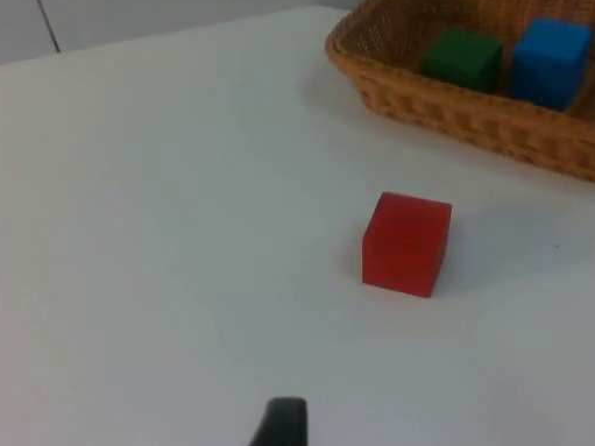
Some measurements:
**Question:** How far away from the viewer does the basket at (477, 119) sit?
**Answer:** approximately 566 millimeters

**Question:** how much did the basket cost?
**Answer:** i can't tell the basket's price from a photo.

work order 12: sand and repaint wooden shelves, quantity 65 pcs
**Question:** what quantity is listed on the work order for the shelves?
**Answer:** the work order lists 65 pcs.

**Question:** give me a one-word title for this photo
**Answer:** blocks

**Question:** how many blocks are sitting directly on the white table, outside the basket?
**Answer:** just one

